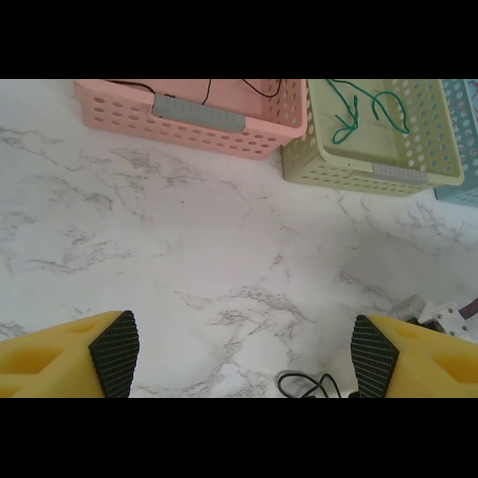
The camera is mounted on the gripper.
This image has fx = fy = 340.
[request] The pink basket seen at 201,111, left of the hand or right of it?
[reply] left
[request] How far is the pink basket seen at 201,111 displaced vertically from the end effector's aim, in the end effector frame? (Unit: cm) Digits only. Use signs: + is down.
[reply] -2.0
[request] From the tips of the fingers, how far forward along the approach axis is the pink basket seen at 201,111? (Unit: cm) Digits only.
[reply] 22.3
